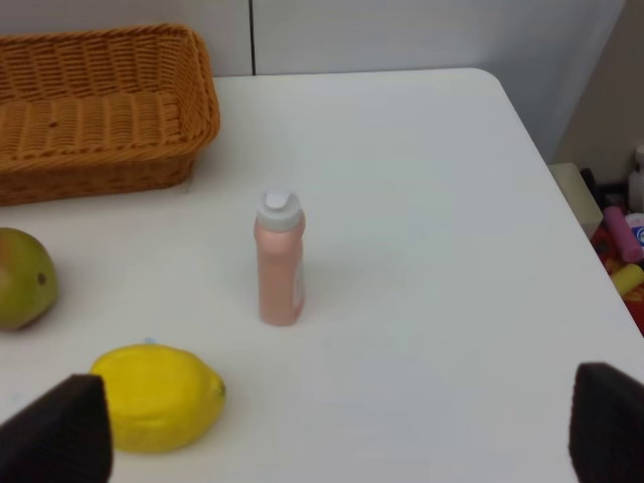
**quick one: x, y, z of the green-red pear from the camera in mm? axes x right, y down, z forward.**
[-201, 22, 410]

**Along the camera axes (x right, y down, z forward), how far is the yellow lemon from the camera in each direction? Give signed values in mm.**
[-92, 87, 350]

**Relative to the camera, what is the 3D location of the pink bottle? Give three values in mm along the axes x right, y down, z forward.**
[-29, 10, 407]

